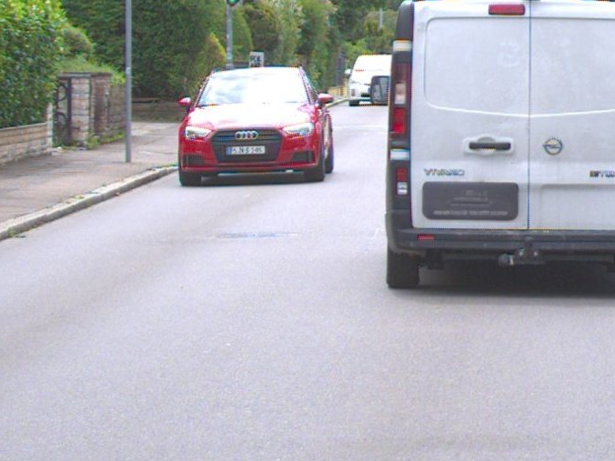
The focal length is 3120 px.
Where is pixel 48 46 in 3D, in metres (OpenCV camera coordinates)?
(-3.27, -2.31, 39.65)

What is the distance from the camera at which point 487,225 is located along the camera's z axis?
1951cm

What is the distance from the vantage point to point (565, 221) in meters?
19.5

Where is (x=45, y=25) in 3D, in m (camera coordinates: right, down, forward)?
(-3.26, -2.54, 39.16)

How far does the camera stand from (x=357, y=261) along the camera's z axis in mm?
24643

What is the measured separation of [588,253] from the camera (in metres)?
19.4

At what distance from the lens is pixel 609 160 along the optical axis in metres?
19.4

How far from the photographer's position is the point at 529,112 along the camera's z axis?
19456mm

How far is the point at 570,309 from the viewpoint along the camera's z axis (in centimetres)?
1978

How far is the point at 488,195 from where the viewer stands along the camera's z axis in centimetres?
1940

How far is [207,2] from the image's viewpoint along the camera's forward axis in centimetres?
6719

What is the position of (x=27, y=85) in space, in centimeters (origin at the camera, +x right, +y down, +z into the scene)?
(-347, -179, 3903)
